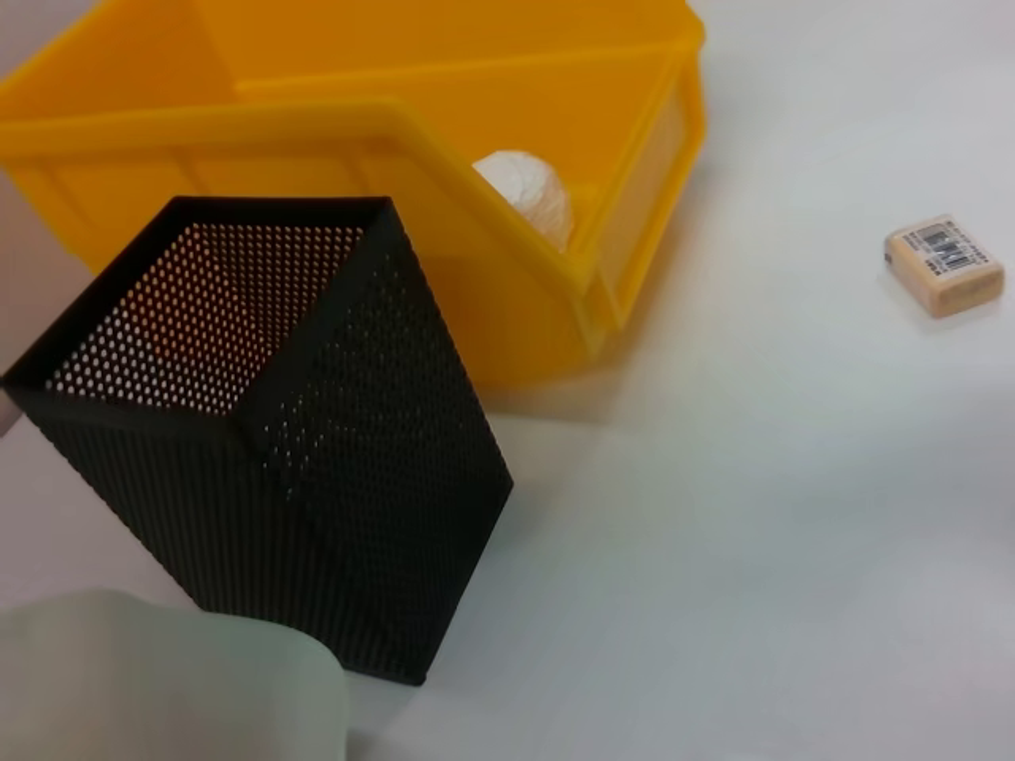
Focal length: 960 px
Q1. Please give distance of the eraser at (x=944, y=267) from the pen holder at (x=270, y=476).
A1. Around 21.3 centimetres

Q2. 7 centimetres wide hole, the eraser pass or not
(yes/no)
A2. Yes

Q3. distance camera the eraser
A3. Around 29.6 centimetres

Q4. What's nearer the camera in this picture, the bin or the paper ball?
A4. The bin

